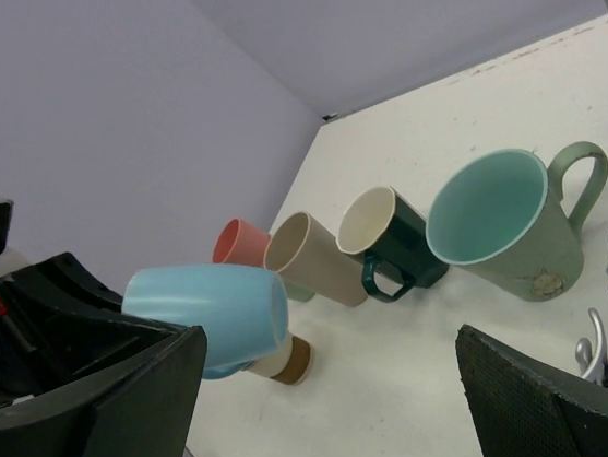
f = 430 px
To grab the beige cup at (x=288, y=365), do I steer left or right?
Left.
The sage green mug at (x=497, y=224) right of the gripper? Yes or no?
Yes
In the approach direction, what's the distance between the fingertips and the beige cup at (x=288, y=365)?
About 0.181 m, forward only.
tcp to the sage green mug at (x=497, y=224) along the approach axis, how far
Approximately 0.206 m.
